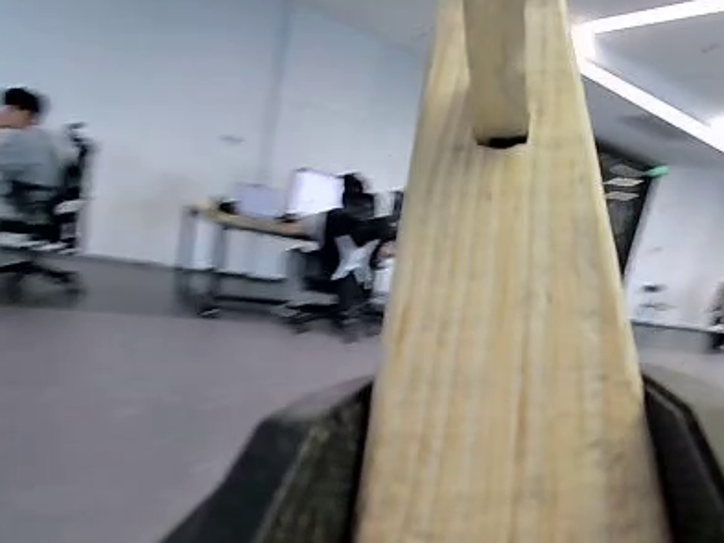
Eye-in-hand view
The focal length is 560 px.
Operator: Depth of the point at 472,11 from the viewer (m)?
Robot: The point at 472,11 lies at roughly 0.103m from the camera.
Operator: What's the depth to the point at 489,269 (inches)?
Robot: The point at 489,269 is at a depth of 3.8in.
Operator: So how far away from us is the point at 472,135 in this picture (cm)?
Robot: Relative to the camera, the point at 472,135 sits at a depth of 11.8cm.
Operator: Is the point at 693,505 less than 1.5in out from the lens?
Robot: Nope.
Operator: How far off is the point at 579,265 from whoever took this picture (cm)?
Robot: The estimated depth of the point at 579,265 from the camera is 9.2cm.
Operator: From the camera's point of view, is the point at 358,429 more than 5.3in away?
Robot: Nope.
